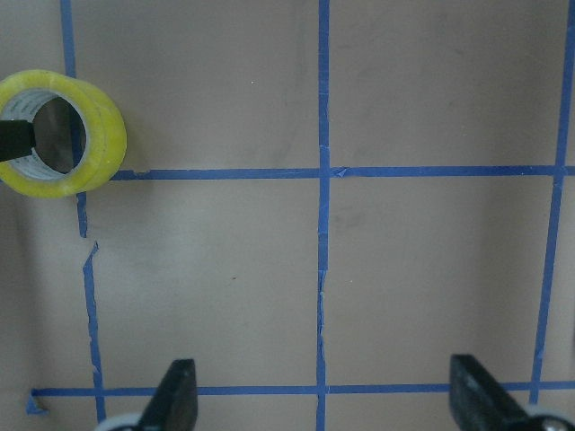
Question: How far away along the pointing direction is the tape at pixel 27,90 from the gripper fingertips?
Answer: Projected onto the approach axis, the distance from the fingertips to the tape at pixel 27,90 comes to 8.4 in.

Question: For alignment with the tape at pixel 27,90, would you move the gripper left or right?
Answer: Measured against the claw, the tape at pixel 27,90 lies left.

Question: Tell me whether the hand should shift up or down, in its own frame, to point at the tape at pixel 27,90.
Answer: In the gripper frame, the vertical direction toward the tape at pixel 27,90 is up.

